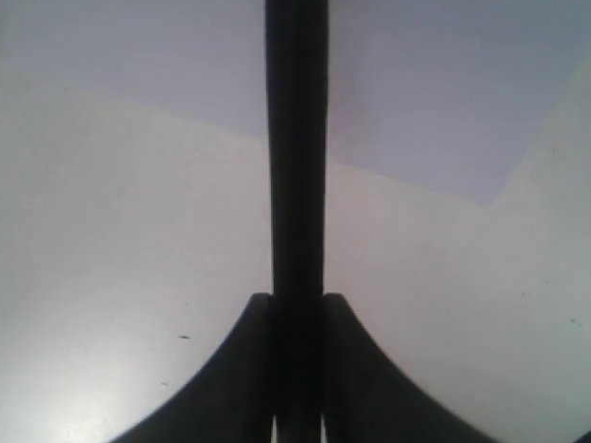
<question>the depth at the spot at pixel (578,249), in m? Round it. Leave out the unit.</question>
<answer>0.18</answer>
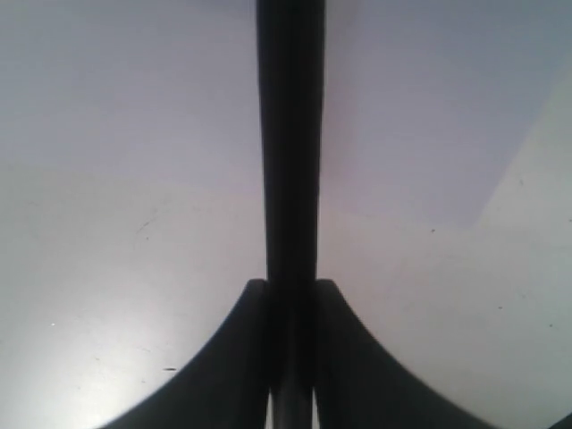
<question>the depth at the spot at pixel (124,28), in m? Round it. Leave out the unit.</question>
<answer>0.12</answer>
